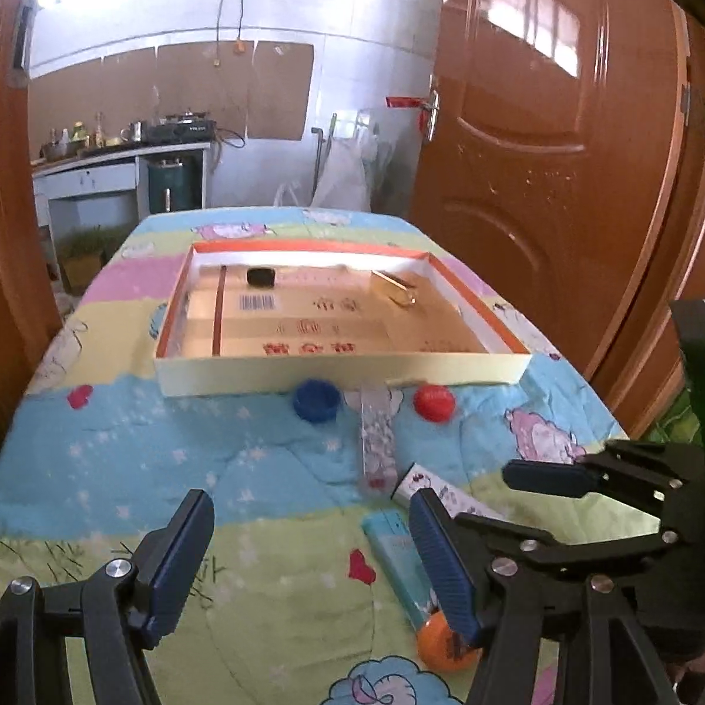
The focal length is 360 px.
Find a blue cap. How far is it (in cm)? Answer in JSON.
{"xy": [315, 402], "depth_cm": 23.7}
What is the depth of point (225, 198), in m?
1.813
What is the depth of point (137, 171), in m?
1.263
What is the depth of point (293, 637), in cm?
13.6
